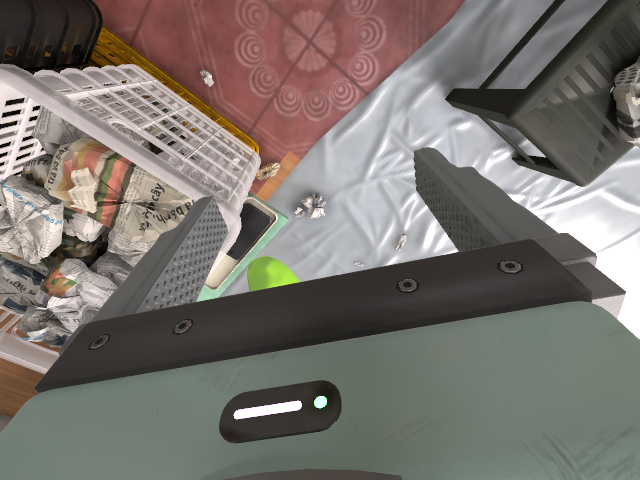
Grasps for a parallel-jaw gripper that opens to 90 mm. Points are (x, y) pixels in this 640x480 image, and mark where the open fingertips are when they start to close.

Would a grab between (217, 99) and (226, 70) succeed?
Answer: No

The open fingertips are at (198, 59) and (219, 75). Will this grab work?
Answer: No

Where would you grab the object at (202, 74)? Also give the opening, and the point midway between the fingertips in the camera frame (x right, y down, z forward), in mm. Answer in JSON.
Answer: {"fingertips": [[199, 84], [215, 71]], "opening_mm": 48, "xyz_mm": [-255, -367, 742]}

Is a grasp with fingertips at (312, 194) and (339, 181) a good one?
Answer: No

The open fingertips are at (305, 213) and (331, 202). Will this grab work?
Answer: Yes

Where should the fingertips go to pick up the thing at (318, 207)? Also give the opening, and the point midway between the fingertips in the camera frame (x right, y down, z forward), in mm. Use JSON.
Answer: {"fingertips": [[299, 195], [327, 209]], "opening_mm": 87, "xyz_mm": [-16, -102, 893]}

